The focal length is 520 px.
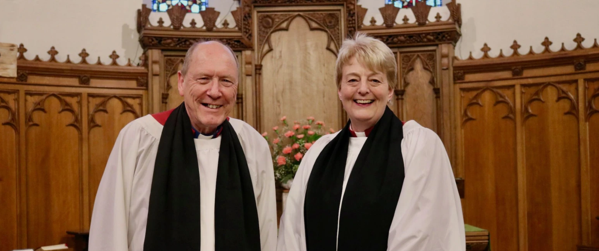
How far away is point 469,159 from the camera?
630 centimetres

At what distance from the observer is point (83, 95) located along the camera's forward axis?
611 centimetres

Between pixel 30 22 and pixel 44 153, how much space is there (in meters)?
1.66

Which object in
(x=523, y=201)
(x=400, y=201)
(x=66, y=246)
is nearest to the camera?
(x=400, y=201)

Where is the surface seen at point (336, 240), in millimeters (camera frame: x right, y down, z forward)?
(168, 529, 2395)

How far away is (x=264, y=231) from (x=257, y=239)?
0.12 metres

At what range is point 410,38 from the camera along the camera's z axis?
6432mm

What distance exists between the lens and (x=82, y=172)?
602cm

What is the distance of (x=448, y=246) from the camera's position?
2186 millimetres

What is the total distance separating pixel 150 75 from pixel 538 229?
192 inches

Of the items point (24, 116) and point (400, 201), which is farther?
point (24, 116)

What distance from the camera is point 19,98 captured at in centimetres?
577

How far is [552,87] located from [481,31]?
1.21 meters

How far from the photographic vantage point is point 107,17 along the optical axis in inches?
259

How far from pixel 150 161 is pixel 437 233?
51.9 inches

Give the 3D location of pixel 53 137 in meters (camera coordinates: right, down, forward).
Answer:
(-2.80, 0.14, 5.94)

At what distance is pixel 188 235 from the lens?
2.37m

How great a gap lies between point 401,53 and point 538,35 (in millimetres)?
1672

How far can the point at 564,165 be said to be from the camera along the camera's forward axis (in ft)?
19.1

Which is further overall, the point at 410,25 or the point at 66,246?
the point at 410,25

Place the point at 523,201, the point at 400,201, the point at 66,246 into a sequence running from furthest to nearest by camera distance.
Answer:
the point at 523,201 → the point at 66,246 → the point at 400,201

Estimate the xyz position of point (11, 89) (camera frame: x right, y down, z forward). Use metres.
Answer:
(-3.17, -0.40, 5.73)
